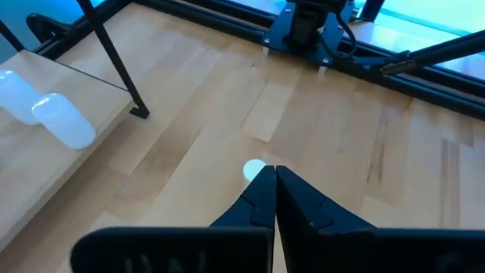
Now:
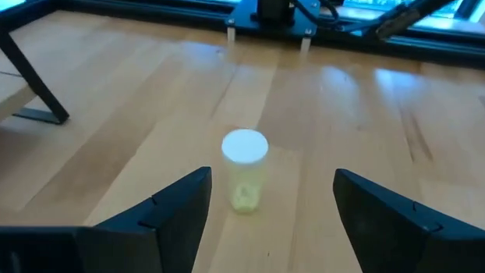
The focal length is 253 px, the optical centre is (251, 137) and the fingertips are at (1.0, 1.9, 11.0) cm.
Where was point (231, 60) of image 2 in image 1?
[261, 75]
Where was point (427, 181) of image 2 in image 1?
[371, 198]
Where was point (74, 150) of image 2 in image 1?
[154, 141]
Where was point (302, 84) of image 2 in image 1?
[312, 107]
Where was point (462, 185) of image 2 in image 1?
[393, 204]
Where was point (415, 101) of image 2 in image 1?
[391, 133]
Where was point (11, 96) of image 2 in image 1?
[126, 105]
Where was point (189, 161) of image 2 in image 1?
[222, 161]
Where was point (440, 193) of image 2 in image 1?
[376, 208]
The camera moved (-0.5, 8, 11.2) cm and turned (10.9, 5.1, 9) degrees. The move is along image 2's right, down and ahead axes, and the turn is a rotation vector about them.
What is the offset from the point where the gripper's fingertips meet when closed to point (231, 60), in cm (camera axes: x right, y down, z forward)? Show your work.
Same point in image 1: (261, 75)
Lens distortion: small
Without the rotation = (261, 75) rotated by (-10.9, -5.1, -9) degrees = (233, 125)
Parallax in y = 125 − 60 = 65 px
Pixels from centre = 125 − 137 = -12 px
Depth = (focal length × move down − pixels from centre × move ahead) / parallax = (253 × 8 − (-12) × 11.2) / 65 = (2024 − (-134.4)) / 65 = 2158.4 / 65 = 33.2 cm
Right of the camera = (x − centre x) × depth / focal length = (231 − 251) × 33.2 / 253 = -2.6 cm
Down from the camera = (y − centre y) × depth / focal length = (60 − 137) × 33.2 / 253 = -10.1 cm
Offset = (right, down, depth) − fingertips = (-2.6, -10.1, 33.2) − (1.0, 1.9, 11.0) = (-3.6, -12.0, 22.2) cm
Is that point where the fingertips would close? no
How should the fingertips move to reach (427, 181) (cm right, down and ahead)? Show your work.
Same point in image 1: (371, 198)
Lens distortion: small
Without the rotation = (371, 198) rotated by (-10.9, -5.1, -9) degrees = (362, 229)
Parallax in x = 362 − 427 = -65 px
Pixels from centre = 362 − 251 = 111 px
Depth = (focal length × move right − pixels from centre × move ahead) / parallax = (253 × (-0.5) − 111 × 11.2) / (-65) = (-126.5 − 1243.2) / (-65) = -1369.7 / (-65) = 21.1 cm
Right of the camera ≈ 14.9 cm
Down from the camera ≈ 3.7 cm
Offset = (right, down, depth) − fingertips = (14.9, 3.7, 21.1) − (1.0, 1.9, 11.0) = (13.9, 1.8, 10.1) cm
Is that point where the fingertips would close? no
